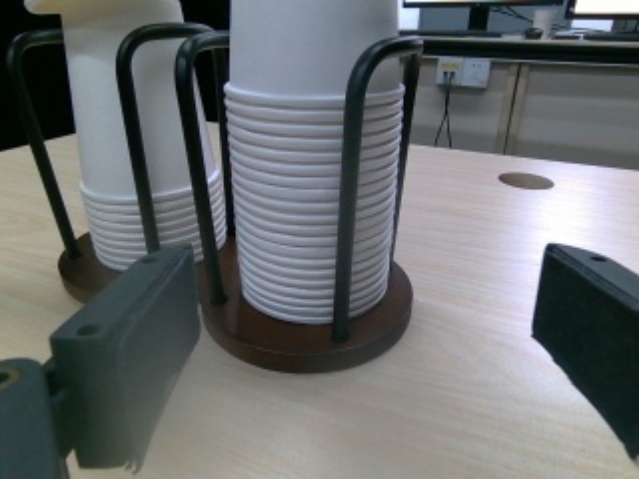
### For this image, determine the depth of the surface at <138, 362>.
The distance from the camera to the surface at <138, 362> is 2.8 in.

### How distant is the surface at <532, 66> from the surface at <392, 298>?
The surface at <392, 298> and the surface at <532, 66> sit about 59.3 in from each other.

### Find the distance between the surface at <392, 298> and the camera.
The distance between the camera and the surface at <392, 298> comes out to 8.5 in.

